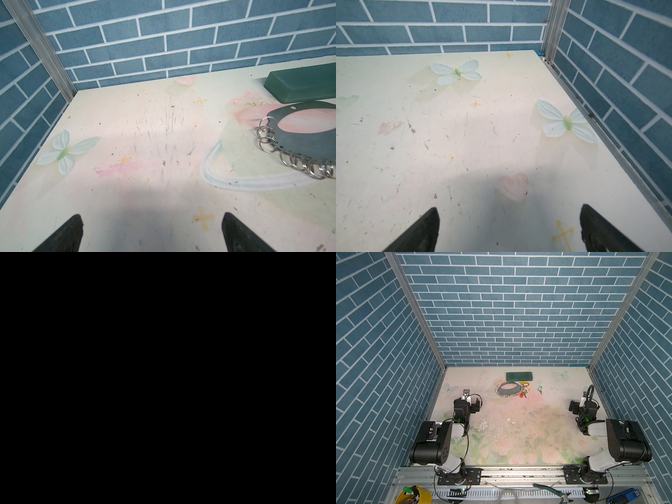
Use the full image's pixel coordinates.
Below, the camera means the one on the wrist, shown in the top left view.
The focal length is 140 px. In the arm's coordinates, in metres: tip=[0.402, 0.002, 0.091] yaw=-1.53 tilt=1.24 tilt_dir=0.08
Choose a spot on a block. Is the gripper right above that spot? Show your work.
Block: pixel (312, 87)
Going straight down, the gripper lands at: (158, 245)
Gap right in the image ≈ 0.279 m
Gap up in the image ≈ 0.196 m
Image right, in the arm's axes = (cos(yaw), sin(yaw)) = (cos(-1.53), sin(-1.53)) = (0.041, -0.999)
Image up, in the arm's axes = (-sin(yaw), cos(yaw)) = (0.999, 0.041)
Move = gap right × image right + gap up × image up = 0.279 × (0.041, -0.999) + 0.196 × (0.999, 0.041) = (0.207, -0.271) m
Goal = tip + move = (0.402, 0.002) + (0.207, -0.271) = (0.609, -0.269) m
Distance to move = √(0.207² + (-0.271)²) = 0.341 m
Lined up (within 0.02 m)? 0.341 ≥ 0.02, so no
